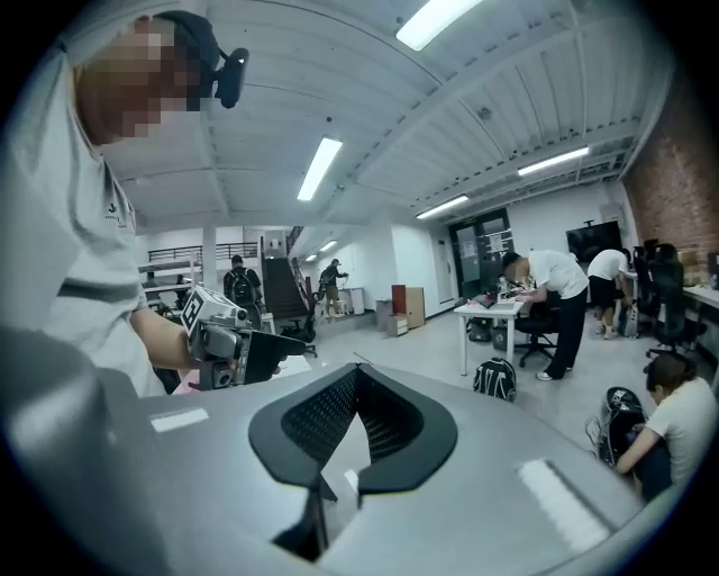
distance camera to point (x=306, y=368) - 2.6 feet
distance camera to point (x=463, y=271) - 15.1 feet
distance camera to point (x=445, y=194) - 10.3 feet
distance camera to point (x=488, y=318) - 7.2 feet
